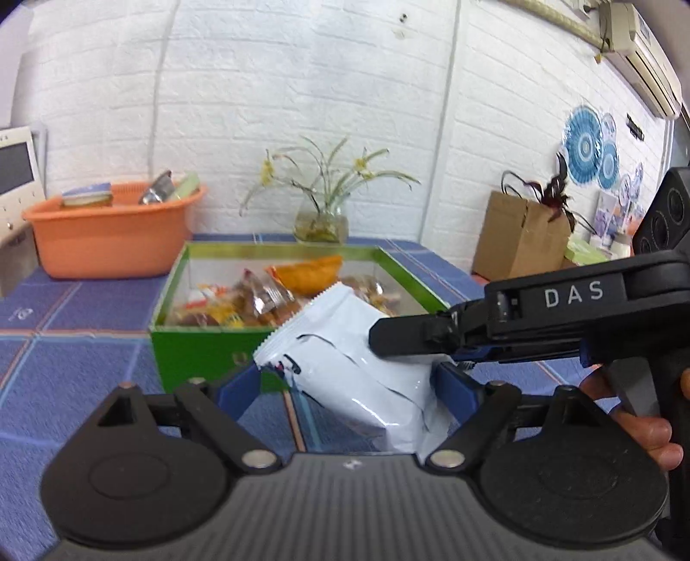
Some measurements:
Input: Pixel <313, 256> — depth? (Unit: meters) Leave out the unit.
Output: 0.436
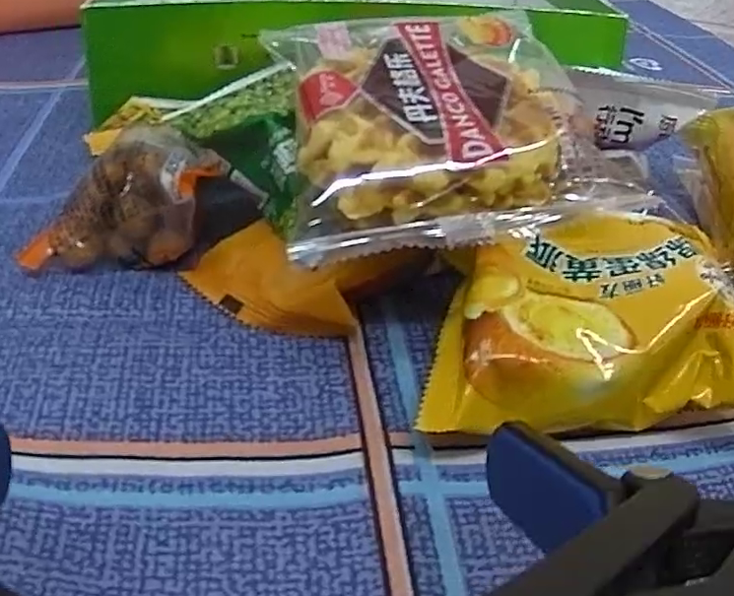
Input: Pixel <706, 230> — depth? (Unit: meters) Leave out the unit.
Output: 0.284
